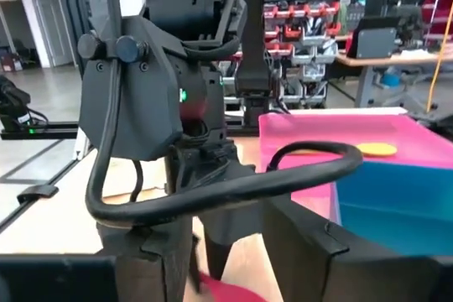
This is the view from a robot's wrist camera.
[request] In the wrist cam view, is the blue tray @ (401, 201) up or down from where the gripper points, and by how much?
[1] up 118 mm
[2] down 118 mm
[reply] 2
